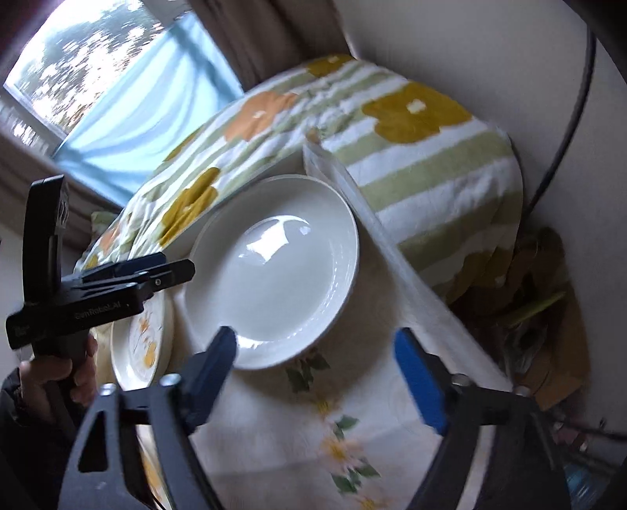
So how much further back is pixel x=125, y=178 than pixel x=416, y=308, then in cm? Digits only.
91.2

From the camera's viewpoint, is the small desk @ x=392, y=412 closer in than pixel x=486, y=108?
yes

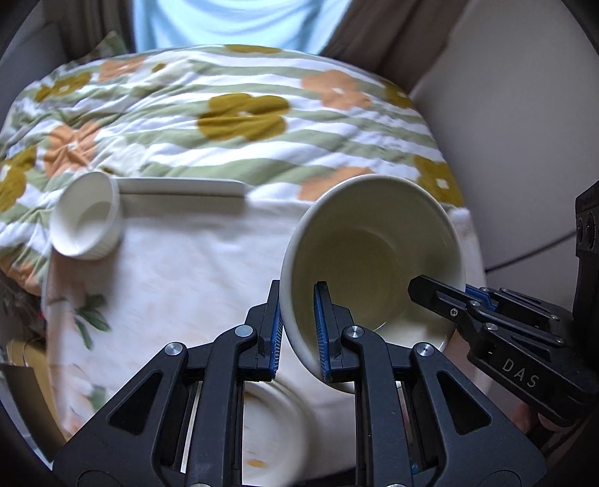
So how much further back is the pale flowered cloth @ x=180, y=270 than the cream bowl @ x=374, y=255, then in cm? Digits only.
8.1

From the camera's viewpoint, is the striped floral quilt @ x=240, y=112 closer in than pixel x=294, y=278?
no

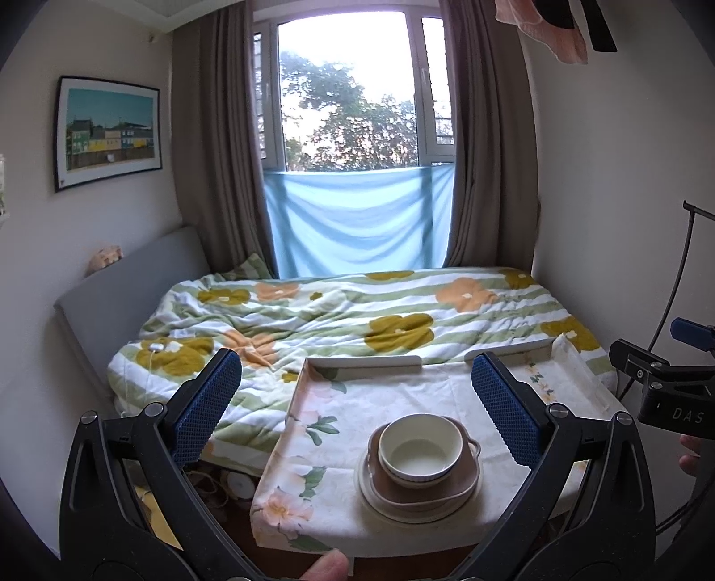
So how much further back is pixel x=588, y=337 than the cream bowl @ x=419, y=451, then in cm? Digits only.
43.8

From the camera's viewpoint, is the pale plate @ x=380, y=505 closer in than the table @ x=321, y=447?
yes

